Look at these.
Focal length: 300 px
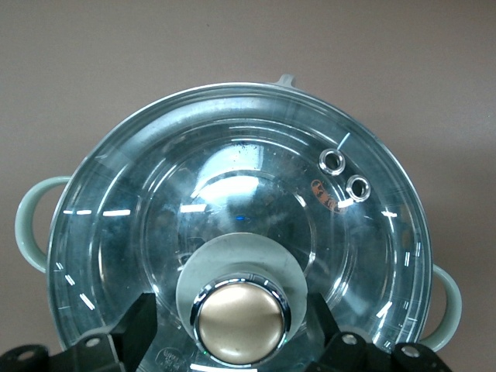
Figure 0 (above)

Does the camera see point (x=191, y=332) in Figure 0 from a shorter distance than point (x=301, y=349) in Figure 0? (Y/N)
Y
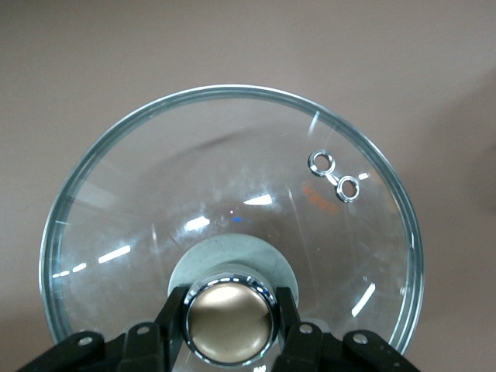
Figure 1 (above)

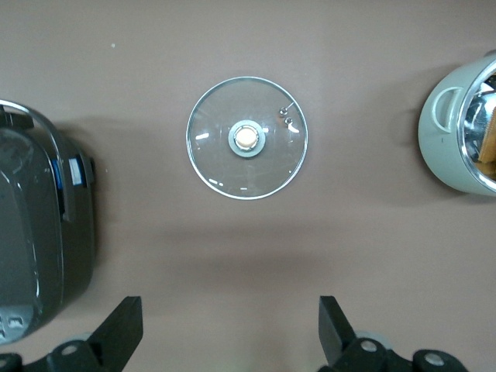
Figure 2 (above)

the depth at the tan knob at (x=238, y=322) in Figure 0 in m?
0.129
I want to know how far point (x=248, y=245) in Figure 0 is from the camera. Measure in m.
0.154
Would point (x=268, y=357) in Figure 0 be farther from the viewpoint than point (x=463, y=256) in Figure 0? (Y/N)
N
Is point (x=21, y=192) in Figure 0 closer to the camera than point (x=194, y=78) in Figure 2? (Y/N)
Y
